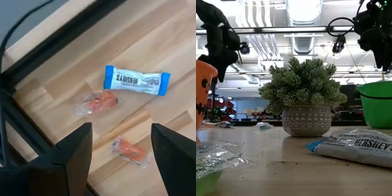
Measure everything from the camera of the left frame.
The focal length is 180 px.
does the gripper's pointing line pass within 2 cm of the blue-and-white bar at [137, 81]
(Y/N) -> N
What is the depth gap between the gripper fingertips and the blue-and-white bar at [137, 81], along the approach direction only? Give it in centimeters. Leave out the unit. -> 14.3
